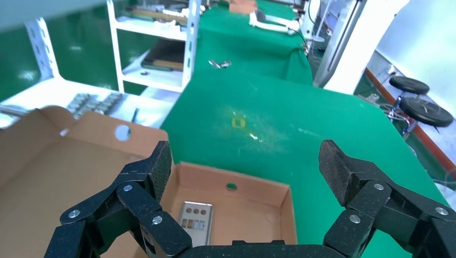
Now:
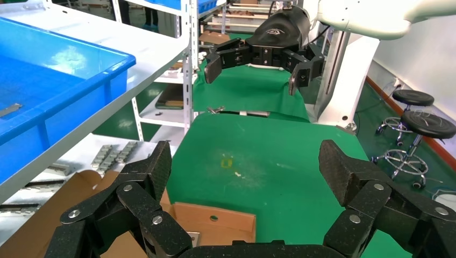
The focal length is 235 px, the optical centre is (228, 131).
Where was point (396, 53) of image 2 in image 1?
[395, 39]
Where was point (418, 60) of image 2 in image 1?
[417, 48]
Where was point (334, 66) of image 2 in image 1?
[340, 42]
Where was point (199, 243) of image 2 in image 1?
[212, 218]
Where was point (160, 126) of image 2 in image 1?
[147, 87]
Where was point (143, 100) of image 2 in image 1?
[126, 57]
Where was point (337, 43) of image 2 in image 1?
[349, 14]
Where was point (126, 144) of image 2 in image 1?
[107, 95]
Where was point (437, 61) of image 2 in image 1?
[438, 50]
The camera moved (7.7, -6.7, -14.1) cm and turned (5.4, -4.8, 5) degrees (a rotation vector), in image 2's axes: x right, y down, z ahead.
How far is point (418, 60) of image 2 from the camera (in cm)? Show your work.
Same point in image 1: (417, 48)
Lens distortion: small
Corrected for the turn = (417, 48) rotated by (-5.4, 4.8, -5) degrees = (437, 50)
Disparity in x = 437 − 418 = 19 px
Pixels from centre = 437 − 228 = 209 px
Depth = (focal length × move right − pixels from centre × move ahead) / disparity = (235 × 7.7 − 209 × (-14.1)) / 19 = (1809.5 − (-2946.9)) / 19 = 4756.4 / 19 = 250.3 cm
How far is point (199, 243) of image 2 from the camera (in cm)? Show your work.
Same point in image 1: (212, 218)
Lens distortion: small
Corrected for the turn = (212, 218) rotated by (-5.4, 4.8, -5) degrees = (240, 244)
Disparity in x = 240 − 199 = 41 px
Pixels from centre = 240 − 228 = 12 px
Depth = (focal length × move right − pixels from centre × move ahead) / disparity = (235 × 7.7 − 12 × (-14.1)) / 41 = (1809.5 − (-169.2)) / 41 = 1978.7 / 41 = 48.3 cm
